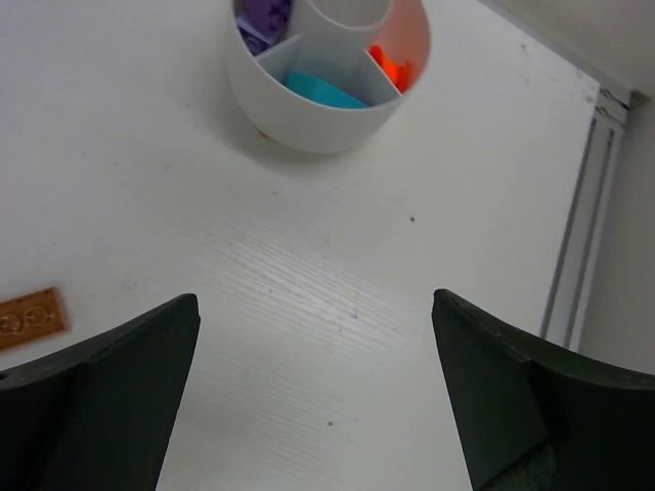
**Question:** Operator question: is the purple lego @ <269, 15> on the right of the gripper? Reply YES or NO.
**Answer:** NO.

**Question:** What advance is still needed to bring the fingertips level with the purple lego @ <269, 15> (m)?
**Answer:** 0.230 m.

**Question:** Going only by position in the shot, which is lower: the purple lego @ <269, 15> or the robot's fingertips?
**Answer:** The robot's fingertips.

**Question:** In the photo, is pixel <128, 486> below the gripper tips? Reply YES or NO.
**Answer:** YES.

